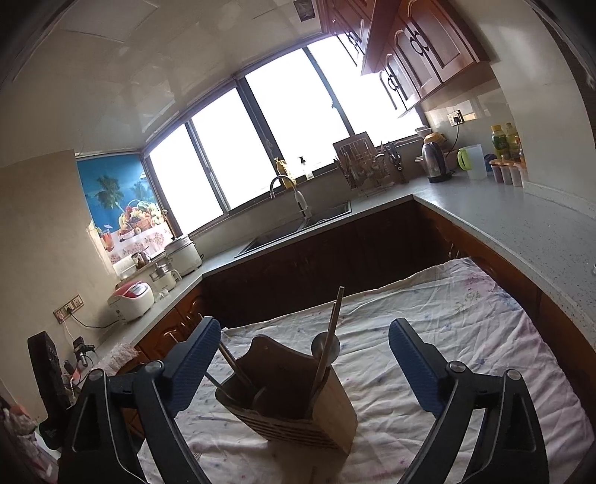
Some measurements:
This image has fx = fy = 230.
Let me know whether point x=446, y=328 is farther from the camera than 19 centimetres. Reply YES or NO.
YES
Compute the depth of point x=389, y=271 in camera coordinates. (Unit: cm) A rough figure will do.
124 centimetres
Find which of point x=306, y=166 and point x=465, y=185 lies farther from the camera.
point x=306, y=166
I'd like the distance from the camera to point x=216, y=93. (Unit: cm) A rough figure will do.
165 centimetres
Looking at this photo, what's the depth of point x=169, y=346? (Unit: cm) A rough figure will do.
104 centimetres
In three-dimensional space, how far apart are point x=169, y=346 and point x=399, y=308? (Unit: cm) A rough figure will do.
118 centimetres
